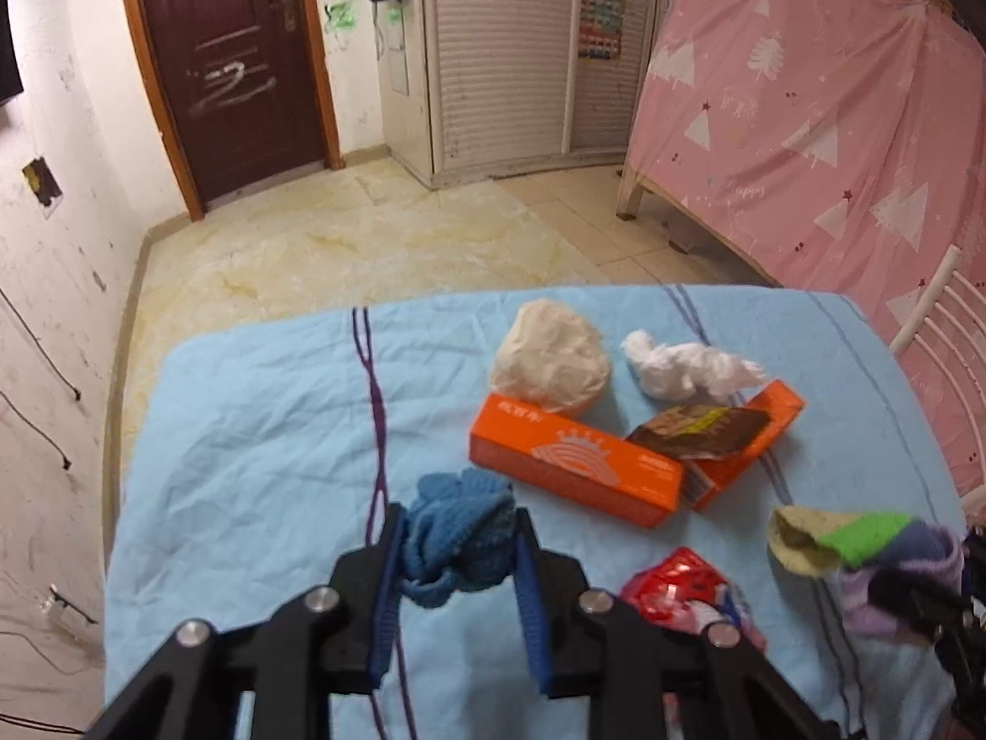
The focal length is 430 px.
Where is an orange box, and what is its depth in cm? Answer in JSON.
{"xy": [611, 474], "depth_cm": 16.2}
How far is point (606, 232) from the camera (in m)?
1.61
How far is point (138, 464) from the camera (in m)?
0.19
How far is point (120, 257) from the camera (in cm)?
137.5
